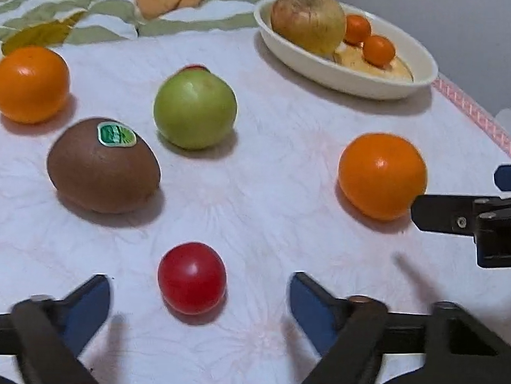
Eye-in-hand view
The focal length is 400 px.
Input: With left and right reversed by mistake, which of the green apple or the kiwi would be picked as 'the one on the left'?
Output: The green apple
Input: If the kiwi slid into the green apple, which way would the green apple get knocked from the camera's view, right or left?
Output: Right
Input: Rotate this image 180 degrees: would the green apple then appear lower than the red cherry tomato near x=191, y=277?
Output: Yes
